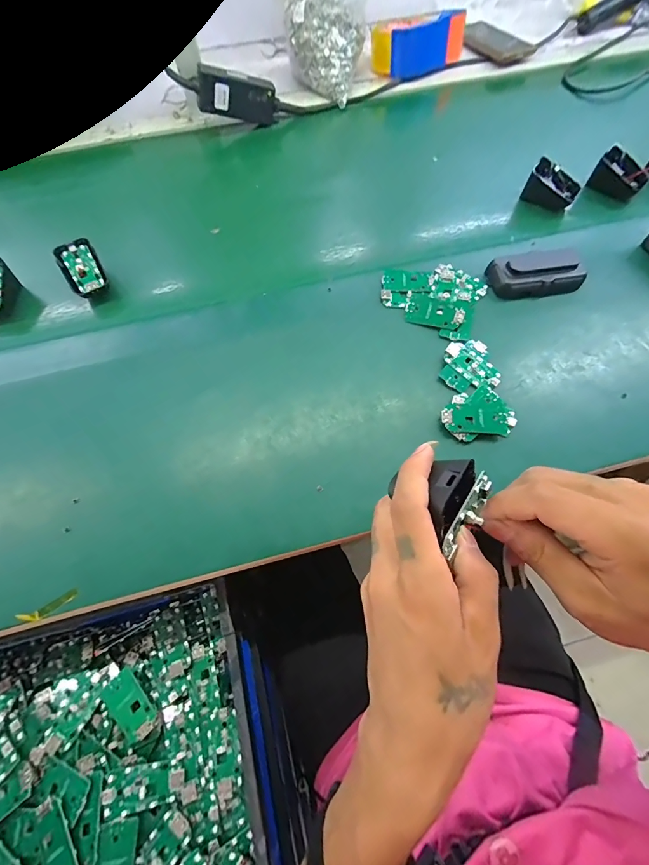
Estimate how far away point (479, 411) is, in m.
0.366
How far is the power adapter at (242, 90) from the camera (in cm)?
57.4
